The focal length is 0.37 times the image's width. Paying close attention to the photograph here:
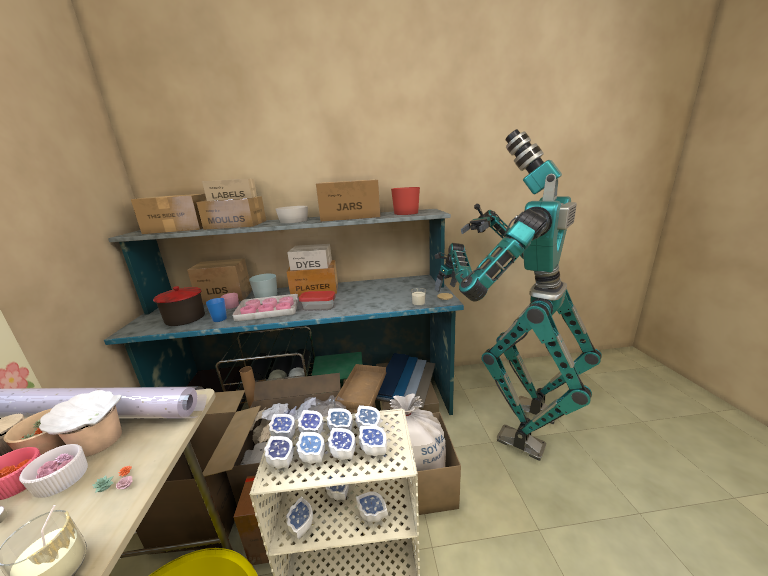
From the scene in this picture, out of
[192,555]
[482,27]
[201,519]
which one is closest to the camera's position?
[192,555]

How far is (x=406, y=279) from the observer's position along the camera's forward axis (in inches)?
73.54

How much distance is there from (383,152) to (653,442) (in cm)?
199.5

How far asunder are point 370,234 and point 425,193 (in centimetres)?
39.1

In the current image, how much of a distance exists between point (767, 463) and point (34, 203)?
3.155 m

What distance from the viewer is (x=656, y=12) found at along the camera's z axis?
5.202 feet

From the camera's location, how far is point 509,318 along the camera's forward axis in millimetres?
2106

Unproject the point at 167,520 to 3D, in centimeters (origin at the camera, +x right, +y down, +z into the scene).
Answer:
(-78.2, 84.0, 111.7)

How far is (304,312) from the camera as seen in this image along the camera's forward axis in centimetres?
149.0

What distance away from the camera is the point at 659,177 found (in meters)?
1.885

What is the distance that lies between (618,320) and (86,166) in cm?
317.7

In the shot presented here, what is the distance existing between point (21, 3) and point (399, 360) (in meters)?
2.197

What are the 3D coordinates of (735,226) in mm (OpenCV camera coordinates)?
(1841, -322, 1619)

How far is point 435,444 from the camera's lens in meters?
1.220

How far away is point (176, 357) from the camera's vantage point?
69.01 inches

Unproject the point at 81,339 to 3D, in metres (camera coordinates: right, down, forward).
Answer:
(-1.207, 0.206, 1.234)

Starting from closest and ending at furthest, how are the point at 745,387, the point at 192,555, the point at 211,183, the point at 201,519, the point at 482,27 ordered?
the point at 192,555, the point at 201,519, the point at 211,183, the point at 482,27, the point at 745,387

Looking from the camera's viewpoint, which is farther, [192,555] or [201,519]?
[201,519]

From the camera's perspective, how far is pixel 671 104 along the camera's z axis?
5.733 ft

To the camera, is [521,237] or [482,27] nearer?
[521,237]

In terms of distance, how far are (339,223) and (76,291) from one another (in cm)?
109.3

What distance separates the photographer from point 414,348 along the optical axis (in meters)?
2.080

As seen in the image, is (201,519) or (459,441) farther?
(459,441)
